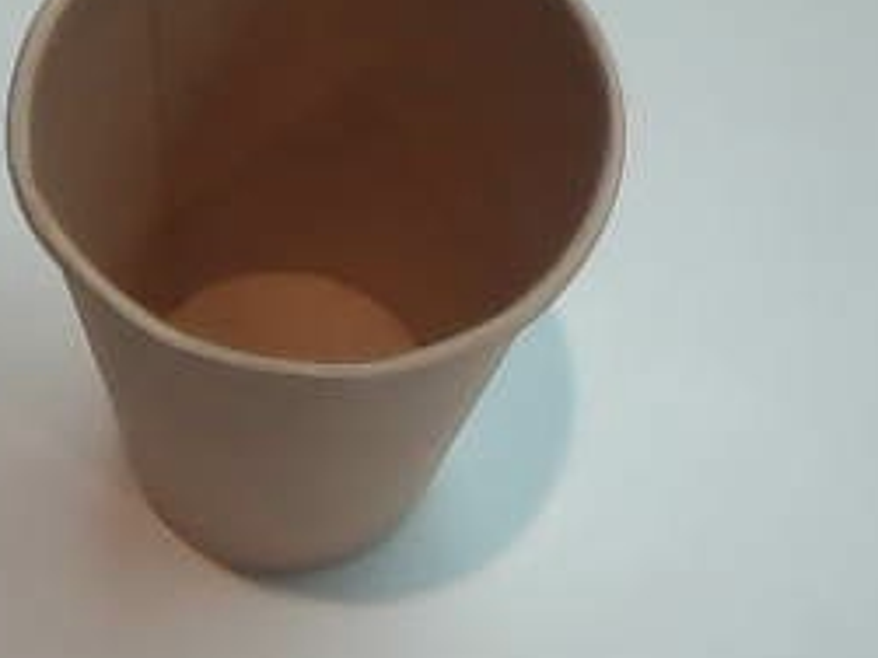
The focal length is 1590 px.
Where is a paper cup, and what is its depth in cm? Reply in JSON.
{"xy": [309, 236], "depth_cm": 27.5}
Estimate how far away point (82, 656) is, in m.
0.25
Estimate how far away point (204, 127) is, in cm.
24.5
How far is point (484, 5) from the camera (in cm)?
21.6
